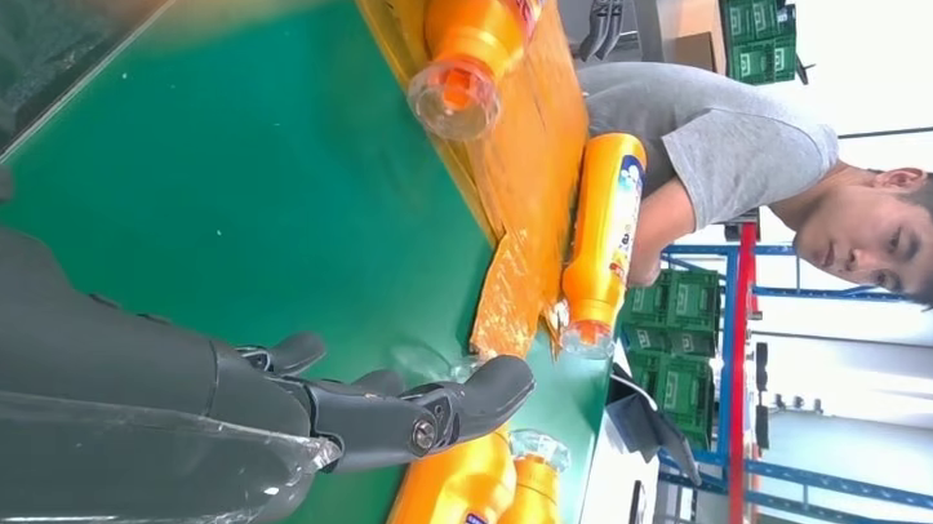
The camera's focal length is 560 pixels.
the bottle at pixel (611, 187) broader than 30 mm
yep
Can you tell how far the bottle at pixel (611, 187) is from the camera (millimeters)?
Looks like 675 mm.
how long is the bottle at pixel (611, 187)
Use millimeters.
283 mm.
